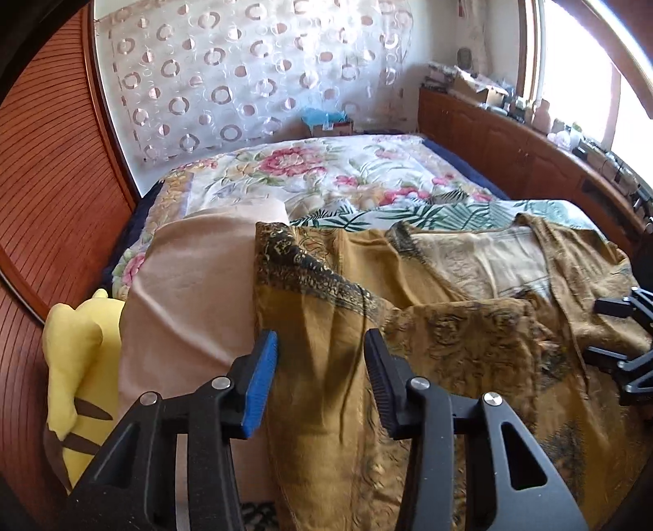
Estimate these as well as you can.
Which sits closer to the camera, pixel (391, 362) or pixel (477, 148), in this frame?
pixel (391, 362)

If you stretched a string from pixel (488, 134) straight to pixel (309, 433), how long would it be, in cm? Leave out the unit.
179.3

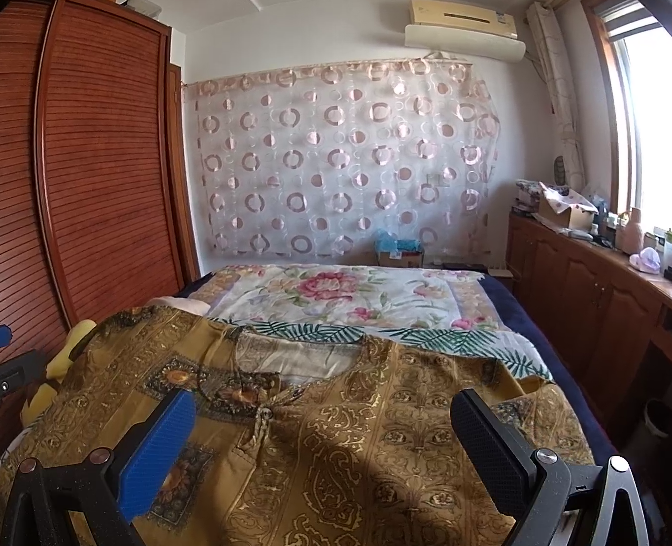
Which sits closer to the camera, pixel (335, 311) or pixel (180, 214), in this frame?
pixel (335, 311)

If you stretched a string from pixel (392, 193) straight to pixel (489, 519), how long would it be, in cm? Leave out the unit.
206.9

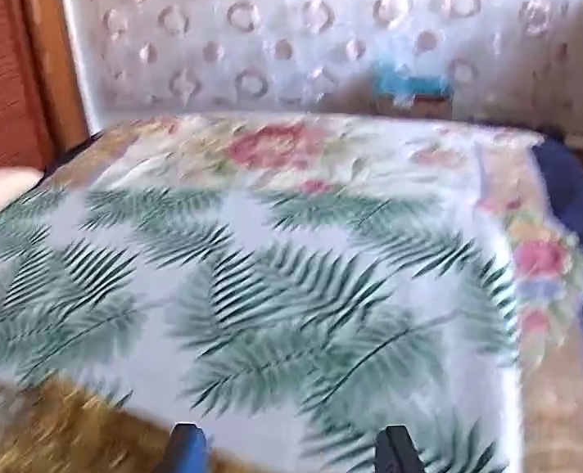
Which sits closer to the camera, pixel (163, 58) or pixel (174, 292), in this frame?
pixel (174, 292)

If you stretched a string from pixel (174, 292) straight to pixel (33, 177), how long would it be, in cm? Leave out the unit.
35.8

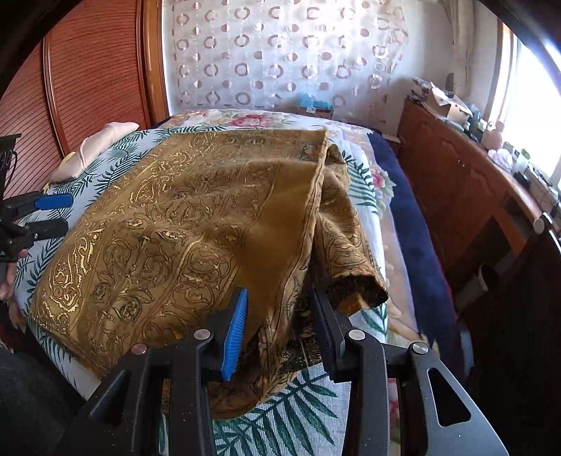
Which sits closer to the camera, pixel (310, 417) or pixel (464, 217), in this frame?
pixel (310, 417)

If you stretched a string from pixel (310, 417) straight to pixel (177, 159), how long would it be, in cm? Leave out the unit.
30.5

